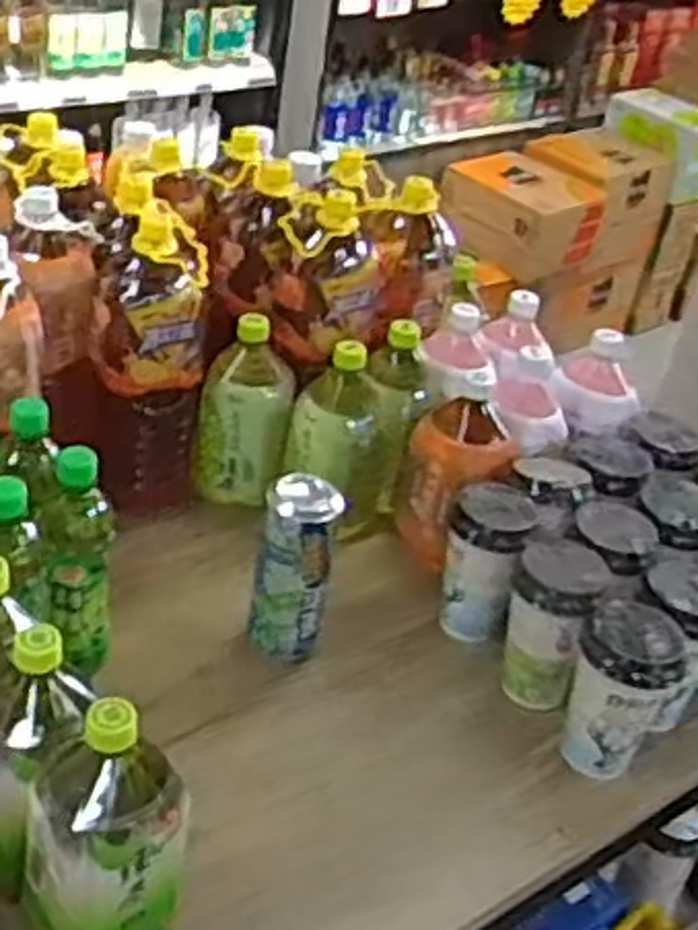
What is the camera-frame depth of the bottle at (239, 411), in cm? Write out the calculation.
Edge pixels: (263, 315), (222, 507)
Physical span across the line of sight ~ 20.4 cm
Span in pixels = sqrt((263 - 222)**2 + (507 - 315)**2) = 196 px
Focal length ~ 1180 px
Depth = focal length * physical span / span in pixels = 1180 * 20.4 / 196 = 122.8 cm
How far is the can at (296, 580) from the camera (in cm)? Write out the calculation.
Edge pixels: (312, 474), (276, 662)
Physical span across the line of sight ~ 16.9 cm
Span in pixels = sqrt((312 - 276)**2 + (662 - 474)**2) = 191 px
Depth = focal length * physical span / span in pixels = 1180 * 16.9 / 191 = 104.4 cm
